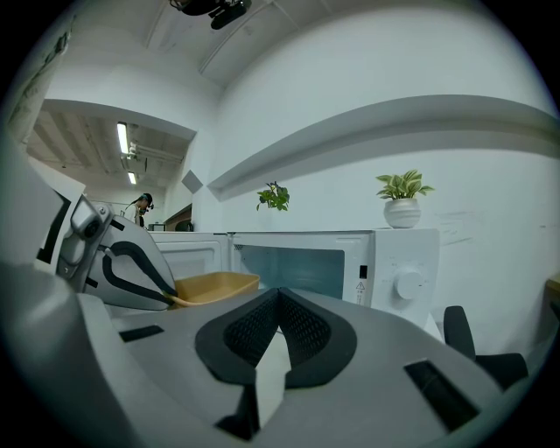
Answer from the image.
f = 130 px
The scene depth at the surface at (322, 190) is 633 mm.
The scene depth at the surface at (178, 255) is 254 mm.
The scene depth at the surface at (237, 254) is 366 mm.
